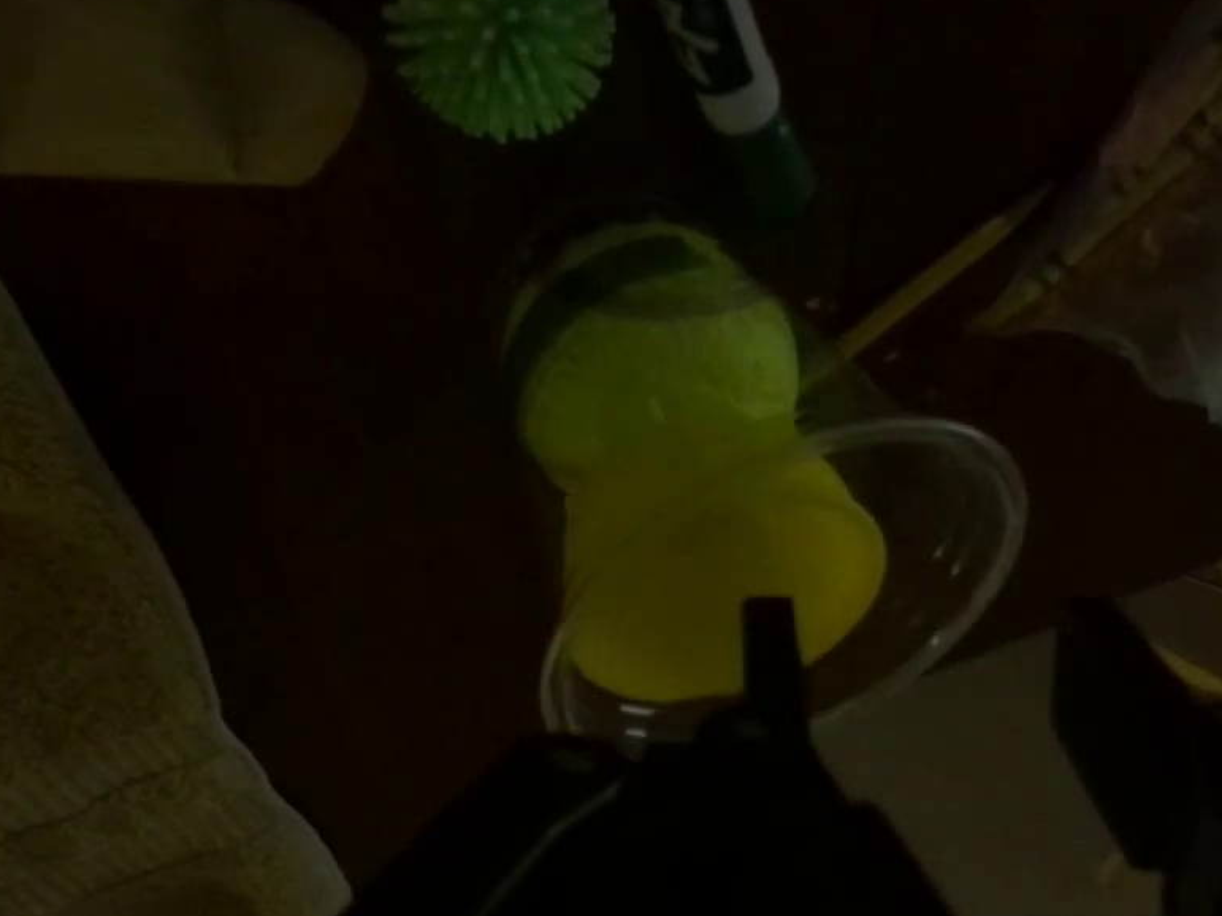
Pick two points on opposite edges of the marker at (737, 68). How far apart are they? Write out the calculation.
Actual size ≈ 1.7 cm
Edge pixels: (688, 85), (770, 57)
Apparent size = √((770 − 688)² + (85 − 57)²) = 87 px
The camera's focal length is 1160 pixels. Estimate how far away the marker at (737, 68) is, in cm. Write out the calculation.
Distance from the camera = focal length × actual size ÷ apparent size = 1160 × 1.7 ÷ 87 = 22.7 cm
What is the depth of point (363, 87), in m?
0.202
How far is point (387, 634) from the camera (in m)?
0.332
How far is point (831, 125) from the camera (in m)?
0.266
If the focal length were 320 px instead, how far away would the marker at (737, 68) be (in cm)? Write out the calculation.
Distance from the camera = focal length × actual size ÷ apparent size = 320 × 1.7 ÷ 87 = 6.3 cm
